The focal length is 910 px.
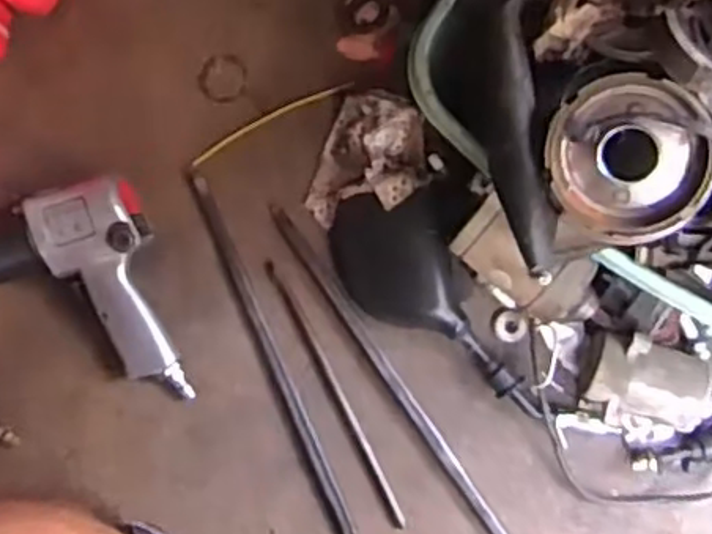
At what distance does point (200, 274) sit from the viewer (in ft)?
2.663

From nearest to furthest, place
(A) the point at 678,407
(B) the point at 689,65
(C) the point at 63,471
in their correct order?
1. (B) the point at 689,65
2. (A) the point at 678,407
3. (C) the point at 63,471

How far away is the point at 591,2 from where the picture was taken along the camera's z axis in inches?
22.08

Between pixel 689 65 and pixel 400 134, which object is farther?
pixel 400 134

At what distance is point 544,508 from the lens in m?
0.790

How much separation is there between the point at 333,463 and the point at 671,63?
1.429ft

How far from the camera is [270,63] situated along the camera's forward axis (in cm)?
82.9

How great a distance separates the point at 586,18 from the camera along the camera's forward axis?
565 millimetres

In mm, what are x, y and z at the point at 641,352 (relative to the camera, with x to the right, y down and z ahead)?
(225, 66, 728)

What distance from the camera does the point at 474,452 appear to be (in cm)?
79.7

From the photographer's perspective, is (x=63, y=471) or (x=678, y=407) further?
(x=63, y=471)

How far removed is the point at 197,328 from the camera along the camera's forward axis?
2.660ft

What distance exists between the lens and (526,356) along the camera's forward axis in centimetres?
78.7

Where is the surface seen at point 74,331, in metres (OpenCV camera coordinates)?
(-0.253, 0.058, 0.812)

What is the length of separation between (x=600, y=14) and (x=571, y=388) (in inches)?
13.64

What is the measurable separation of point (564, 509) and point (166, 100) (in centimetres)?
50.8

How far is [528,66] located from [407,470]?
37.5cm

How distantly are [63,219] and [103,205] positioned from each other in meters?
0.034

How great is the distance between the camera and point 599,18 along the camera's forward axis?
1.848ft

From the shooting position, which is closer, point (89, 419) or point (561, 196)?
point (561, 196)

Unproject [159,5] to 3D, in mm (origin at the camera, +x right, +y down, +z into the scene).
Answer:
(-186, -247, 839)

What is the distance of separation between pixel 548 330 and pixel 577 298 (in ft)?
0.141

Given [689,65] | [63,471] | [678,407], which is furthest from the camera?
[63,471]
